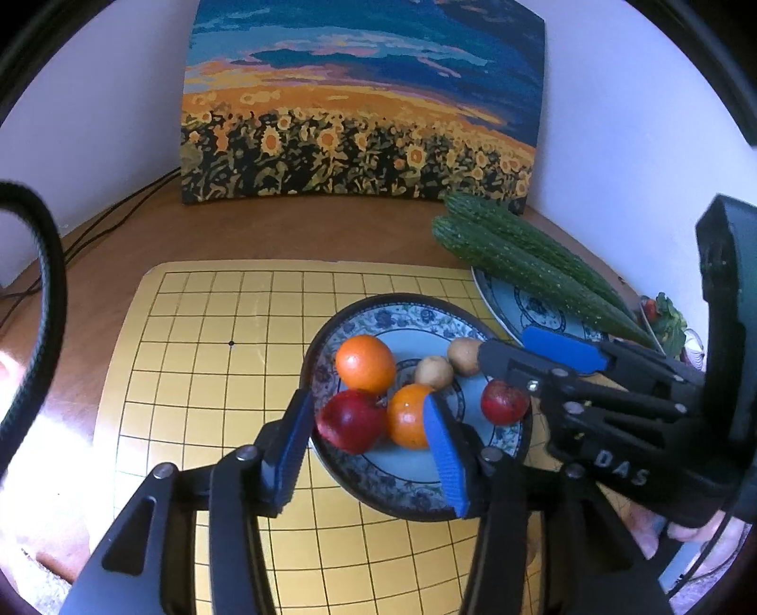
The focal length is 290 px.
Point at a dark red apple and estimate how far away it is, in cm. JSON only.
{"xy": [353, 419], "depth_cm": 12.3}
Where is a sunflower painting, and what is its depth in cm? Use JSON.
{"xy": [411, 99], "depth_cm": 26.3}
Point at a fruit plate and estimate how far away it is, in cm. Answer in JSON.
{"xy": [392, 479], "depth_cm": 13.4}
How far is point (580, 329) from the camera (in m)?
0.242
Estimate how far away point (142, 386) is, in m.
0.137
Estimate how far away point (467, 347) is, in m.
0.170
